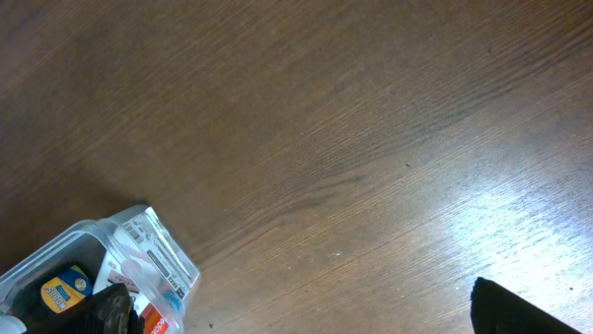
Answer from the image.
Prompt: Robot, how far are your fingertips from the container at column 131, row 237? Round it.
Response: Approx. 25 centimetres

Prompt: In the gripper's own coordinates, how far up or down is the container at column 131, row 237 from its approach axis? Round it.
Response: 10 centimetres down

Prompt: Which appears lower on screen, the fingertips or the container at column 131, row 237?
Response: The fingertips

